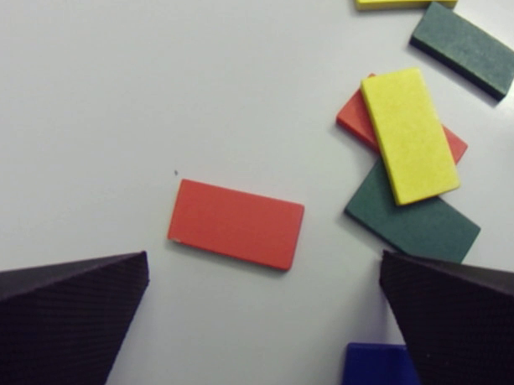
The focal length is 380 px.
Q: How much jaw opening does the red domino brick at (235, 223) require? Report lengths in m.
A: Around 0.021 m across.
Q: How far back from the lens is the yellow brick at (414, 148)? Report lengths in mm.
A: About 110 mm from the camera.
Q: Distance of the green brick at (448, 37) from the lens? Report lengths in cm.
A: Somewhere near 12.3 cm.
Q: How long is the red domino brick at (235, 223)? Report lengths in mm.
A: About 42 mm, I think.
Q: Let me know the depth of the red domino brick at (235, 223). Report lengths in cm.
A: Its depth is about 12.0 cm.
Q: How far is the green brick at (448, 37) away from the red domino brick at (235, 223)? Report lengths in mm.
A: ~101 mm
